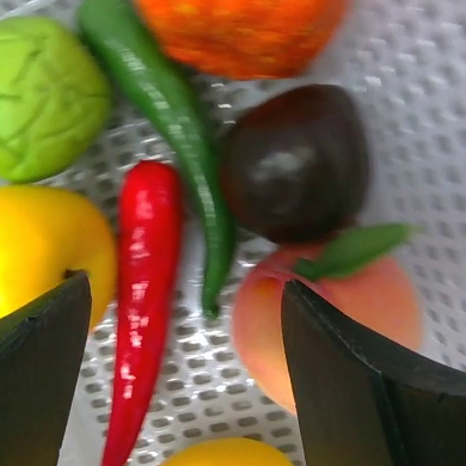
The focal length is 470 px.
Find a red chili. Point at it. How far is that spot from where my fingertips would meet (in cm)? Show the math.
Where the fingertips would meet: pixel (182, 291), depth: about 14.9 cm
Red chili: pixel (143, 273), depth: about 22.0 cm
Ahead = object depth - fingertip depth = 22.0 - 14.9 = 7.1 cm
Right of the fingertips: about -2.1 cm
Down from the fingertips: about 0.0 cm
Total distance = sqrt(ahead^2 + right^2 + down^2) = sqrt(7.1^2 + (-2.1)^2 + 0.0^2) = 7.4 cm
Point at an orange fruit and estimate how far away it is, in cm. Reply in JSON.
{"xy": [238, 2], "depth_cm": 15.0}
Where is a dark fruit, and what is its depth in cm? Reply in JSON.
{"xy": [292, 163], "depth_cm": 16.7}
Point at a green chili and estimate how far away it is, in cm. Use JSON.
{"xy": [167, 105], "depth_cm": 20.3}
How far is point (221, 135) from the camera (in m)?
0.230
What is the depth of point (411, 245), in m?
0.206
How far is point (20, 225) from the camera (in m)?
0.186
